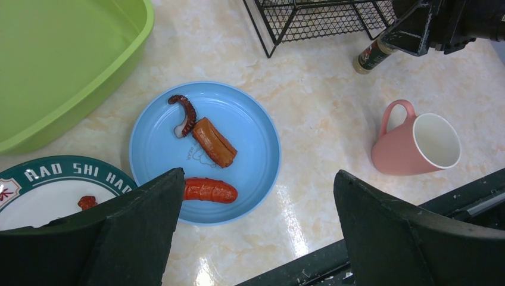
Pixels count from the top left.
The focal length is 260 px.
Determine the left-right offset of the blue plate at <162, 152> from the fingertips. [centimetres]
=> 12.7 cm to the left
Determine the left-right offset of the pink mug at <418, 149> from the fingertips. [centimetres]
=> 21.4 cm to the right
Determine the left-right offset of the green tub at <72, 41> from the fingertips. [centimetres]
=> 26.2 cm to the left
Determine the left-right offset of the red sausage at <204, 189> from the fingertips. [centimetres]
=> 6.6 cm to the left
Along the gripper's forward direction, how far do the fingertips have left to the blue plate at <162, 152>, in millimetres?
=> 131 mm
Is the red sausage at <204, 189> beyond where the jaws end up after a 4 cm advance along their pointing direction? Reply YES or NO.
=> YES
